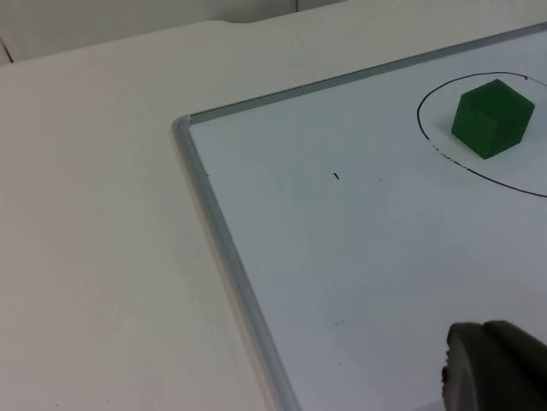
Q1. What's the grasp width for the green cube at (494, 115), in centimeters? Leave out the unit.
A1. 7.7

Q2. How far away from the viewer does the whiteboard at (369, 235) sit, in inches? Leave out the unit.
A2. 18.7

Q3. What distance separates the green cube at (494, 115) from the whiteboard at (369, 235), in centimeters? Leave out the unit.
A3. 16.7

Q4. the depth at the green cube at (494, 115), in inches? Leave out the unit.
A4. 19.6

